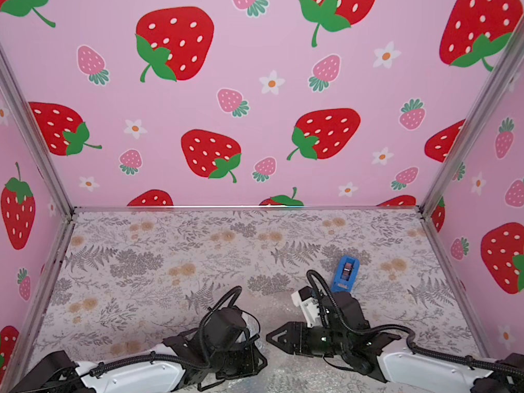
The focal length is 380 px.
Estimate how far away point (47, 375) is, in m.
0.46
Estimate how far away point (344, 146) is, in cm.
110.6
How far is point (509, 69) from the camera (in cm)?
89.3
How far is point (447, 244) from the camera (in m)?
1.19
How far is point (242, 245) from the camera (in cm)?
114.9
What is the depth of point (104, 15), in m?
0.83
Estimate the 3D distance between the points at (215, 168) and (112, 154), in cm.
30.7
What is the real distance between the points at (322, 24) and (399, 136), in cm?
40.3
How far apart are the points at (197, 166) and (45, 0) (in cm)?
53.7
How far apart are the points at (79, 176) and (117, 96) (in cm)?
31.0
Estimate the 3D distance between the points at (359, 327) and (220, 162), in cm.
66.1
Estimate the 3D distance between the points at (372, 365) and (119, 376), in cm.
42.3
